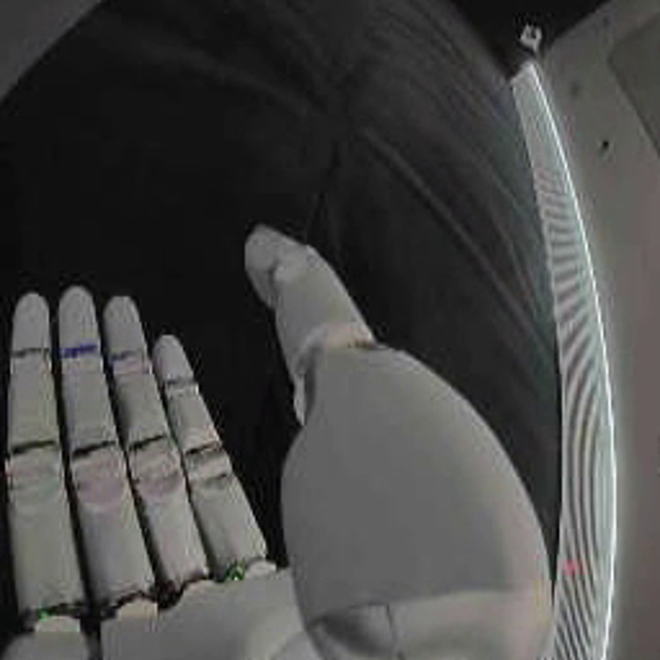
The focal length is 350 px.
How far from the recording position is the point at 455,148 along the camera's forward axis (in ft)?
4.149

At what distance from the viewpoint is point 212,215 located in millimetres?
584

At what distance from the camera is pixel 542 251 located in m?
1.665

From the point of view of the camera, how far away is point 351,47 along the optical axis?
1.016 meters

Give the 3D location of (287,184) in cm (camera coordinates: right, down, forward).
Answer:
(-8.5, -24.7, 71.2)

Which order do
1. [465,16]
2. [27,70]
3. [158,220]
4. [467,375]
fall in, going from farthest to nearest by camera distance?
1. [465,16]
2. [467,375]
3. [158,220]
4. [27,70]

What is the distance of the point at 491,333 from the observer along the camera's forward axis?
3.642 feet

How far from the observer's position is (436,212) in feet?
3.467

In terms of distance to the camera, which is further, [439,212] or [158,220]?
[439,212]

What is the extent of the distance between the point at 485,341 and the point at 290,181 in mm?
742

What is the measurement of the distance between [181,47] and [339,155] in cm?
41.9

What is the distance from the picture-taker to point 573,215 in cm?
171.9

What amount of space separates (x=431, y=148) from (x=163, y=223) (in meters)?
0.959

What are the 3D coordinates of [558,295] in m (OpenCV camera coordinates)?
(1.200, -0.168, 1.640)

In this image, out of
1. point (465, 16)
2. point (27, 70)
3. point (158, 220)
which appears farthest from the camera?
point (465, 16)

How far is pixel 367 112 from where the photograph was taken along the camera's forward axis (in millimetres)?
961

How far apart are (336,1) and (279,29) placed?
389 millimetres

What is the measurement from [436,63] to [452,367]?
3.817ft

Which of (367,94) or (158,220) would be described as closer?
(158,220)

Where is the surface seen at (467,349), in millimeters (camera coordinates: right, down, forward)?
(410, 40, 1000)

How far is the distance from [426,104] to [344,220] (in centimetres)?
73.0

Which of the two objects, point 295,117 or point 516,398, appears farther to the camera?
point 516,398

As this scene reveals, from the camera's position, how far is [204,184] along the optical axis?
0.588 m
